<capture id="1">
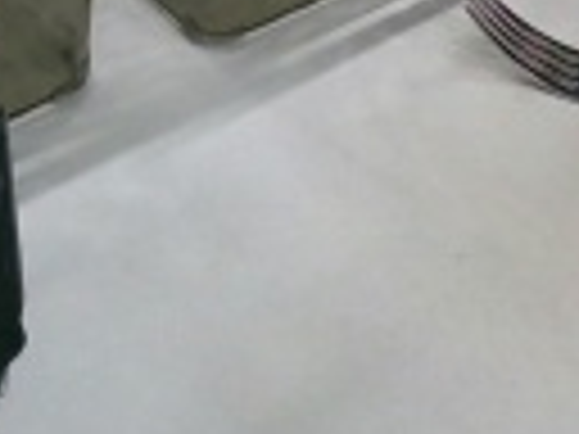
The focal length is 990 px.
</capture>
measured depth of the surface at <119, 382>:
8.1 inches.
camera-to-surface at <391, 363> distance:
8.6 inches.
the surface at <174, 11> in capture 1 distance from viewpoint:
11.0 inches.
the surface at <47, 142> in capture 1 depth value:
9.7 inches.
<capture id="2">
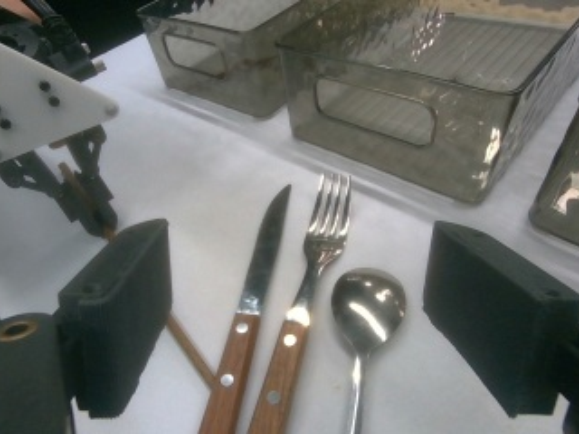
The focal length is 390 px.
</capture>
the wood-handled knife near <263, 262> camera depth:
9.1 inches.
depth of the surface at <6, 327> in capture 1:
3.8 inches.
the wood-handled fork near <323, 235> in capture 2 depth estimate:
9.6 inches.
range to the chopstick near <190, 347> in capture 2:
7.9 inches.
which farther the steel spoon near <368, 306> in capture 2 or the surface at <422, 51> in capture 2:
The surface at <422, 51> in capture 2.
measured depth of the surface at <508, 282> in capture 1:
9.4 inches.
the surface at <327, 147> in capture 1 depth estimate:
10.2 inches.
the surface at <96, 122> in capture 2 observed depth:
8.2 inches.
